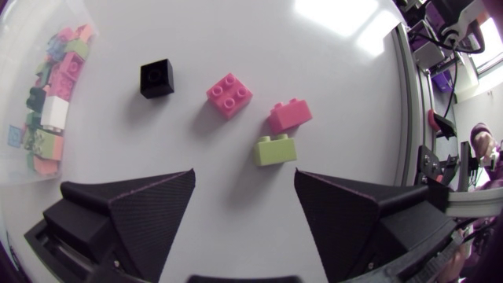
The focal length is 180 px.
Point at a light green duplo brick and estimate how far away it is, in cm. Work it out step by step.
Position in the image: (275, 152)
Endpoints: (255, 152), (294, 146)
Apparent size = sqrt((294 - 255)^2 + (152 - 146)^2) = 39 px
Real size ≈ 3.3 cm
Depth = focal length * real size / apparent size = 180 * 3.3 / 39 = 15.2 cm
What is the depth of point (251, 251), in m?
0.15
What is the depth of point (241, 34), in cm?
19.7
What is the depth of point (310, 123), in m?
0.18
